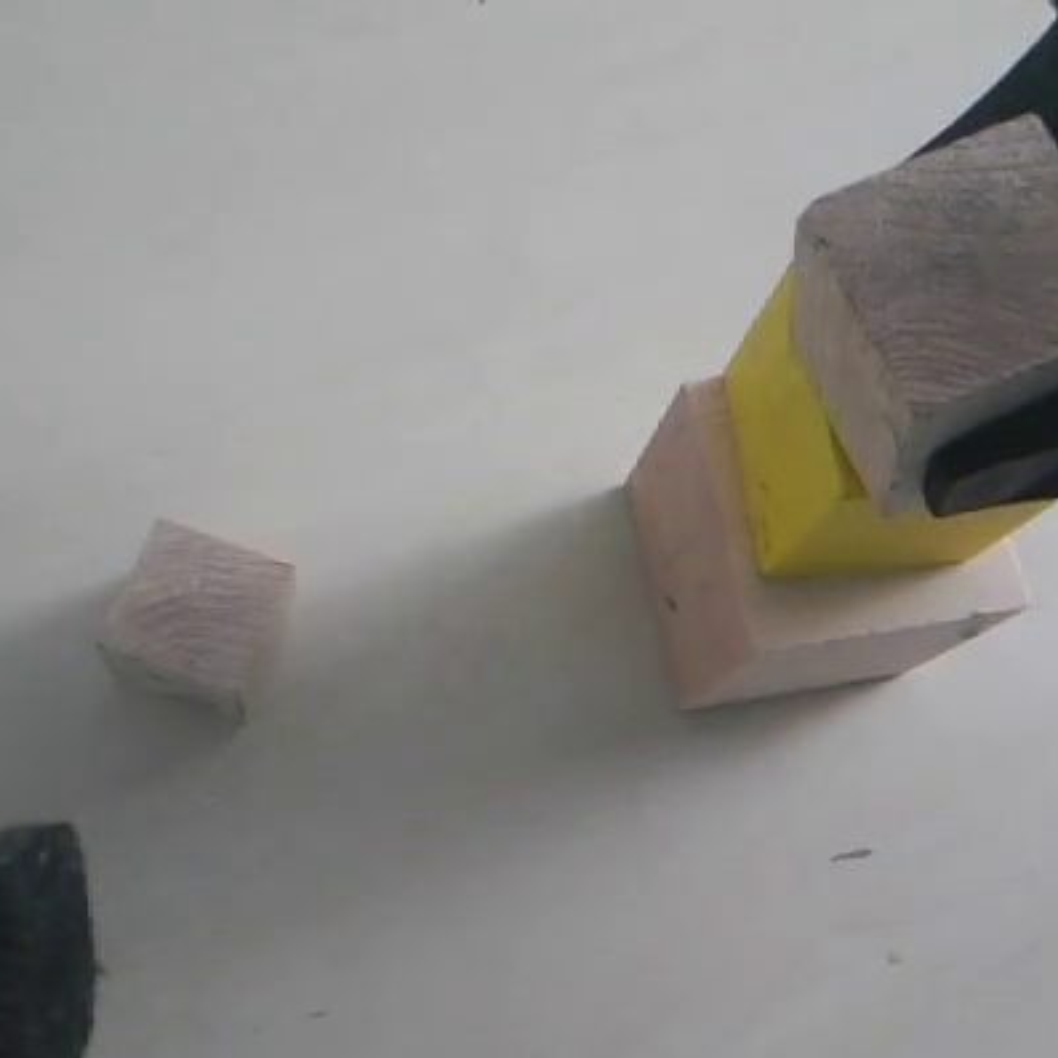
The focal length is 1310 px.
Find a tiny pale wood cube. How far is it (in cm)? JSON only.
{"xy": [198, 614], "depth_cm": 34.7}
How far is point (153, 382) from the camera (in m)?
0.405
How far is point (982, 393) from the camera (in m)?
0.232
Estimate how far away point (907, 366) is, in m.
0.233
